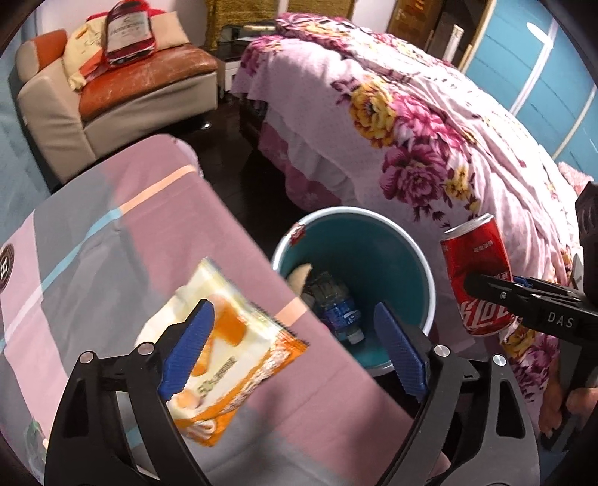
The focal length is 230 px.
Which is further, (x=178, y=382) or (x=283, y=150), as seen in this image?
(x=283, y=150)

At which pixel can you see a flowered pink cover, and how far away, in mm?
(411,123), 301 mm

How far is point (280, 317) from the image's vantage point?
0.192m

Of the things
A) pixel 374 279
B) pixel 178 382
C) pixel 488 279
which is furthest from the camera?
pixel 374 279

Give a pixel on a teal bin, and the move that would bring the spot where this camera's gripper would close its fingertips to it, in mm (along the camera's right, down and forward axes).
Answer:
[389, 258], offset (160, -11, 224)

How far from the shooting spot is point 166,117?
31.91 inches

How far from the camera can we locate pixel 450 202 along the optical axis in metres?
0.290

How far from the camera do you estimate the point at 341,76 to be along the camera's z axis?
355 mm

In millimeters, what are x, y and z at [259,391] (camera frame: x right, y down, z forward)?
(-27, 120, 157)

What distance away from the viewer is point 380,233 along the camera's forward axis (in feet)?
1.121

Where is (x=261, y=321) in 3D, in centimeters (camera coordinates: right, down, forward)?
(-2.3, 5.9, 16.7)

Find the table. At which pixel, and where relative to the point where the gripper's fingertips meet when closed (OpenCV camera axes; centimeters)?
[112, 239], offset (-19.6, -3.9, 6.5)

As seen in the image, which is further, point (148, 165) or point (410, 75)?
point (410, 75)

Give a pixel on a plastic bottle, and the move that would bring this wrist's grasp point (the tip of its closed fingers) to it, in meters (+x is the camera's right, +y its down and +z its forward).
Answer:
(338,305), offset (0.088, 0.082, 0.288)

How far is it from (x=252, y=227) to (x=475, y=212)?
2.387 feet

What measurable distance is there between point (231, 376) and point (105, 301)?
14.8 cm

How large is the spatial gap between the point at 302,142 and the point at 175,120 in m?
0.747

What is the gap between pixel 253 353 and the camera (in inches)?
5.95

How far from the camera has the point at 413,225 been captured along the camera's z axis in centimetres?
36.5

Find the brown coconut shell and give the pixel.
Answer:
(299,275)

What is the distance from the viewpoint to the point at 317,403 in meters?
0.159

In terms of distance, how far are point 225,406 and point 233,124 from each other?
1323 millimetres
